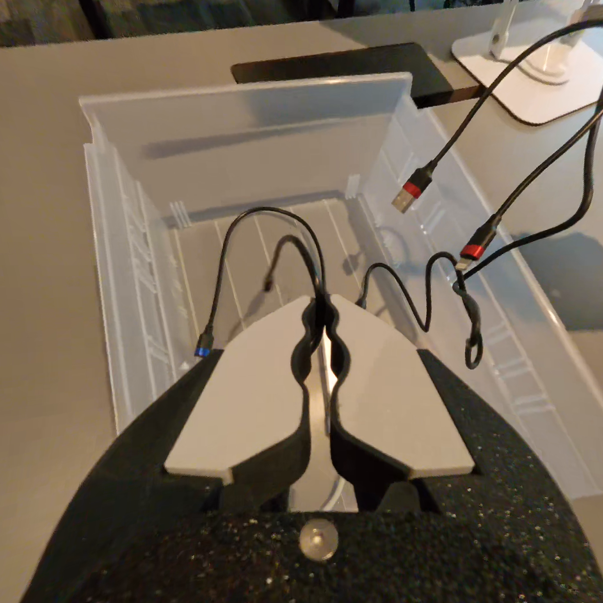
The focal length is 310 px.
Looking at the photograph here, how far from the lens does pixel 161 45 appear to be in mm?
386

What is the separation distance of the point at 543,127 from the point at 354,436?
1.622 feet

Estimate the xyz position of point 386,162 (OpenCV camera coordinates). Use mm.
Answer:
(73, -116, 273)

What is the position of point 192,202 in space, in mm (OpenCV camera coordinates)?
(-88, -79, 272)

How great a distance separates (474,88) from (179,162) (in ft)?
1.29

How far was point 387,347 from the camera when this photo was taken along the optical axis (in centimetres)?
9.3

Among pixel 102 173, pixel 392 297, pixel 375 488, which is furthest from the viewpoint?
pixel 392 297

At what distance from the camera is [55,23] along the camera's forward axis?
5.381 ft

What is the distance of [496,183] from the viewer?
1.116ft

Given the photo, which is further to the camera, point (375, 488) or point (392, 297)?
point (392, 297)

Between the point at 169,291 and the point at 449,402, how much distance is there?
200mm

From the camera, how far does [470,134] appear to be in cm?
37.0

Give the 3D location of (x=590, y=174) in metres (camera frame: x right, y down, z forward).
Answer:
(0.154, -0.066, 0.163)

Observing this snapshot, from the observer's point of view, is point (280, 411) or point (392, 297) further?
point (392, 297)

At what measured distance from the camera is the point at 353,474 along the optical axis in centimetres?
6.8

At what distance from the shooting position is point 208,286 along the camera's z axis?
264 millimetres

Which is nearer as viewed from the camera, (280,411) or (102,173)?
(280,411)

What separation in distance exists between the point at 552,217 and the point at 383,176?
20.3 cm

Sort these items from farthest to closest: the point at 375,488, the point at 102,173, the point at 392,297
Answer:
the point at 392,297 → the point at 102,173 → the point at 375,488

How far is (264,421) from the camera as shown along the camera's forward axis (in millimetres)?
71

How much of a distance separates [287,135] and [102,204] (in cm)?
14.0

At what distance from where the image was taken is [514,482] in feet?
0.18

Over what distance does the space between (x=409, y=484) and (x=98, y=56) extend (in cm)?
48.5
